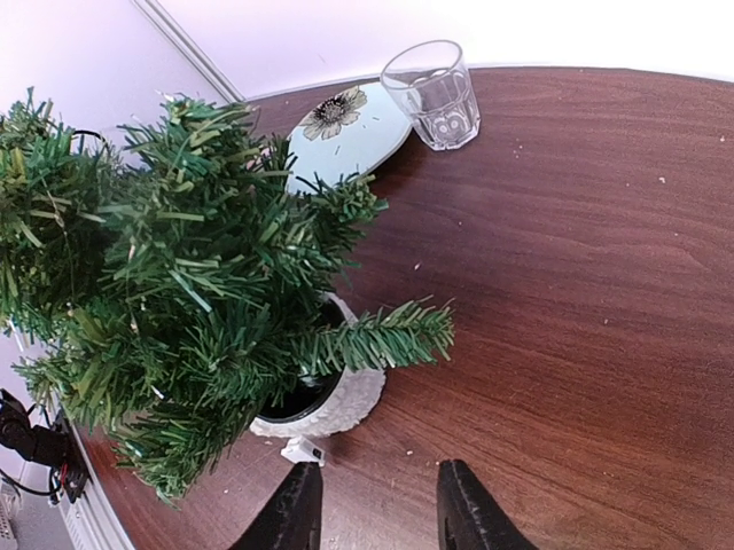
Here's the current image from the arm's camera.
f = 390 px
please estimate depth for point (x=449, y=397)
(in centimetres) Approx. 25.8 cm.
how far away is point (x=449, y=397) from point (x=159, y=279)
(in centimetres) Approx. 20.6 cm.
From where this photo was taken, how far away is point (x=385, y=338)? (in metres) Approx. 0.203 m.
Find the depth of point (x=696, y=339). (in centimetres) Approx. 19.0 cm.
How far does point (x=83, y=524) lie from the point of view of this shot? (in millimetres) Approx. 357 mm.
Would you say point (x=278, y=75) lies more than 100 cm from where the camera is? No.
